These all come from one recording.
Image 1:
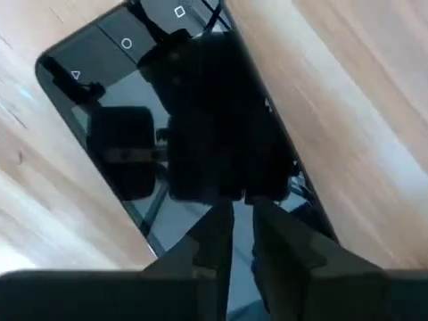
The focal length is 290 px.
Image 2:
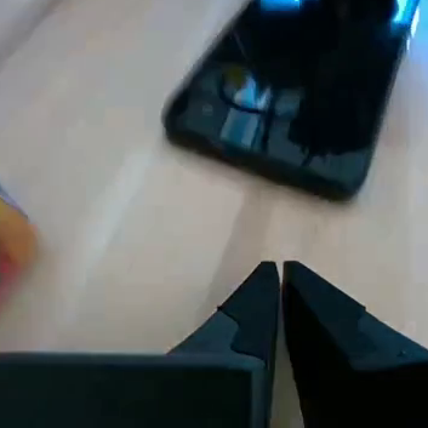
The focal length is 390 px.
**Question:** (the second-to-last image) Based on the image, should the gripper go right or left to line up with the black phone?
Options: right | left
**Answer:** left

